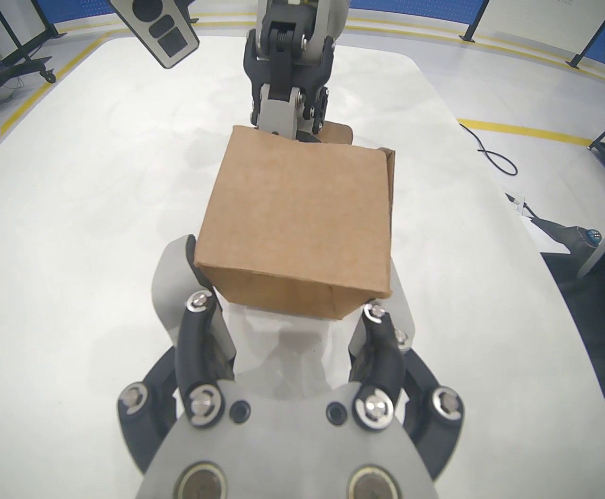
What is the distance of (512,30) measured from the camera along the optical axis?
214.0 cm

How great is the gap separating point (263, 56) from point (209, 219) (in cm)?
9.2

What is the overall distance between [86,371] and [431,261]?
26.4cm

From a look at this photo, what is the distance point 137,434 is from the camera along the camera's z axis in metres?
0.061

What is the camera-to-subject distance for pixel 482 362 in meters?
0.150

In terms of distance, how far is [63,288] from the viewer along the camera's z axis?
0.159m

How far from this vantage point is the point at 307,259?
0.275 ft

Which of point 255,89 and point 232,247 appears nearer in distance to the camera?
point 232,247

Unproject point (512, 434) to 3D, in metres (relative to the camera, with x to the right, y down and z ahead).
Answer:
(0.143, 0.116, 0.127)

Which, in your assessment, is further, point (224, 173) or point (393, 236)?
point (393, 236)

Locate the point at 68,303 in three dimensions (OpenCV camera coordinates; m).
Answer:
(-0.158, 0.036, 0.153)

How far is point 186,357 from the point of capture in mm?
69

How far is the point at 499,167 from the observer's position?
1.178 meters

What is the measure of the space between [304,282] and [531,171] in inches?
71.57

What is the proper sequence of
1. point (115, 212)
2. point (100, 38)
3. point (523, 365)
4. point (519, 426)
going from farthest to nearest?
point (100, 38), point (115, 212), point (523, 365), point (519, 426)

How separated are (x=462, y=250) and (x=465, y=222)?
3.6 centimetres

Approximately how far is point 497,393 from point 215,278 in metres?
0.196

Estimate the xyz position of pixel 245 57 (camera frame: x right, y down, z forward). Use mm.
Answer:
(-24, -106, 117)

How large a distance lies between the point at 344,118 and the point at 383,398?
322 millimetres

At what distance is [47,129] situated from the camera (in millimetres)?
252

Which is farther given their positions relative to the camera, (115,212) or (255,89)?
(115,212)

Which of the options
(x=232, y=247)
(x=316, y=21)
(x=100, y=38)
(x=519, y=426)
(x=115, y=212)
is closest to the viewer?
(x=232, y=247)

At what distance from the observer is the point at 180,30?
14.0 centimetres
